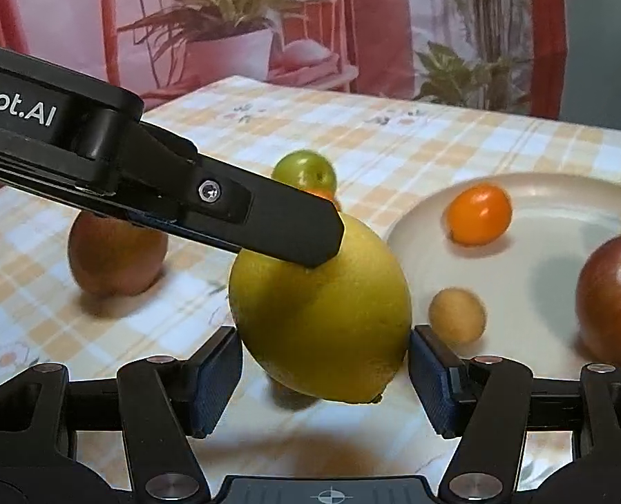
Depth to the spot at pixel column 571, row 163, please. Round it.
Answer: around 38 cm
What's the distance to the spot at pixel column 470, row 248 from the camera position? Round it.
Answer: around 30 cm
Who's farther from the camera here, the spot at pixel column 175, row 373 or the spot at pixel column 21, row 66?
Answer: the spot at pixel column 175, row 373
